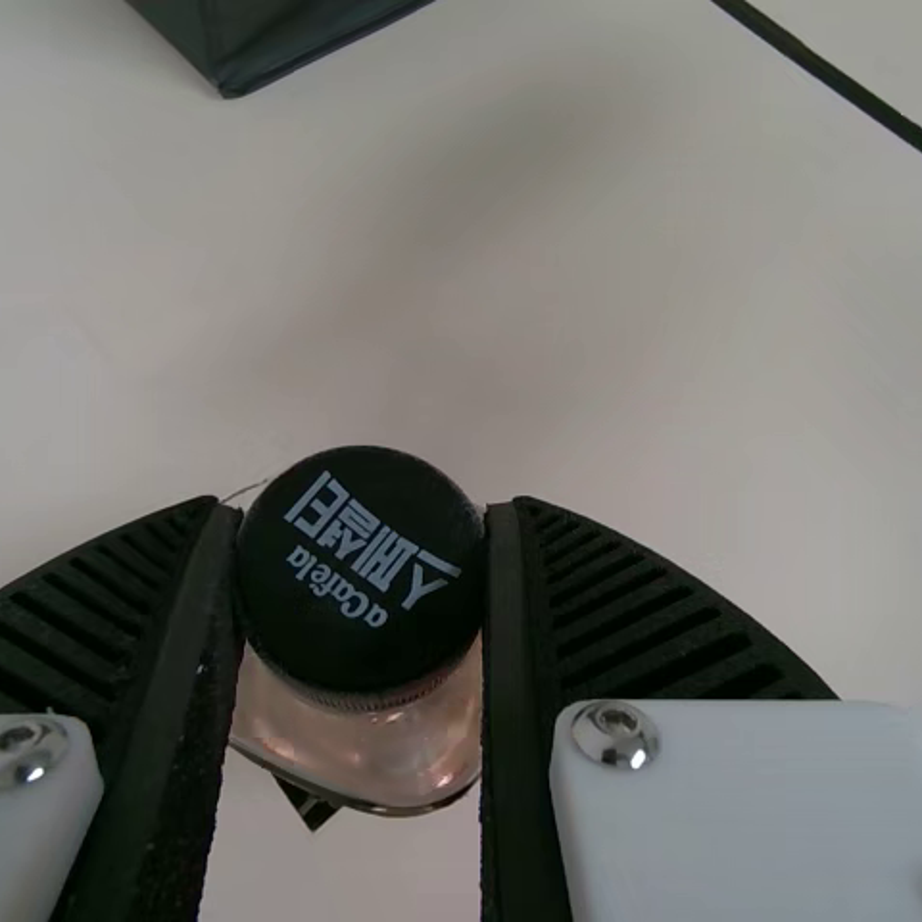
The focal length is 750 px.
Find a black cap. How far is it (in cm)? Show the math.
Location: (363, 542)
Opposite edges: (361, 448), (361, 700)
Span in the image = 700 - 448 = 252 px
Physical span: about 3.9 cm
Depth = focal length * physical span / span in the image = 750 * 3.9 / 252 = 11.6 cm
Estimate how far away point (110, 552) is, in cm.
10.7
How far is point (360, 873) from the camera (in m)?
0.249
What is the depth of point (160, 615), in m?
0.095
